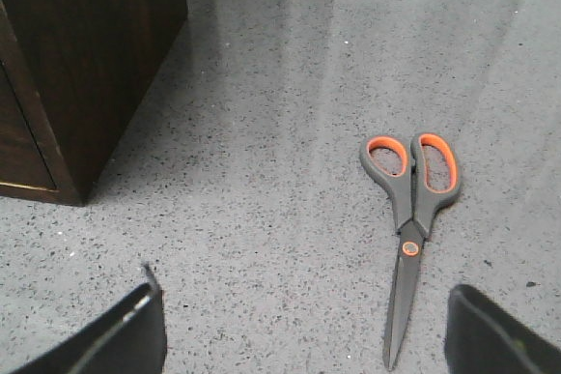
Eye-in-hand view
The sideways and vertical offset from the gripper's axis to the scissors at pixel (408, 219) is 6.9 centimeters to the right and 6.6 centimeters down.
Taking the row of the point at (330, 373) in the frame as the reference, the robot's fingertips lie above it.
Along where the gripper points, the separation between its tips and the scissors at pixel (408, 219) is 19.9 centimeters.
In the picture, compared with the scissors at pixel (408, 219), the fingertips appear lower.
